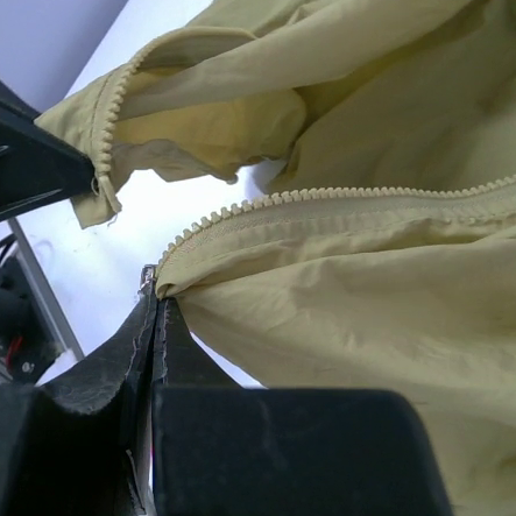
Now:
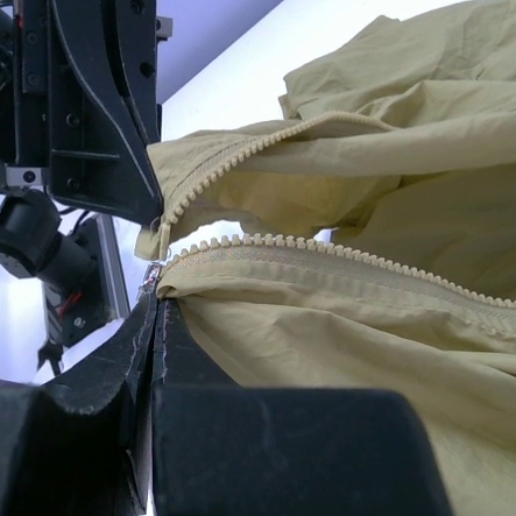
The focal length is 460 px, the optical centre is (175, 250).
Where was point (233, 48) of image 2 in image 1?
[103, 33]
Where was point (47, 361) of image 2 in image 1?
hidden
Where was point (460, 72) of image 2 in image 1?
out of view
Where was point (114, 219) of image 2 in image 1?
[37, 243]
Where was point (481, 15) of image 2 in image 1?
out of view
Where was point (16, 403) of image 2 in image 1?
on the gripper
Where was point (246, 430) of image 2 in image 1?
on the gripper
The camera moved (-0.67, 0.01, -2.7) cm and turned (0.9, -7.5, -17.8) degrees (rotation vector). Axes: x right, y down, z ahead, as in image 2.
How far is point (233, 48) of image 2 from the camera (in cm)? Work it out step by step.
Match in image 1: (103, 33)
Lens distortion: small
With the camera's turn undone = (103, 33) rotated by (-0.9, 7.5, 17.8) degrees = (231, 40)
Parallax in y = 40 - 48 = -8 px, too small to triangulate
Depth by eye ≈ 67.8 cm
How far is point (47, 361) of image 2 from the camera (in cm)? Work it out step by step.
Match in image 1: hidden, so can't triangulate
Depth by eye ≈ 54.6 cm
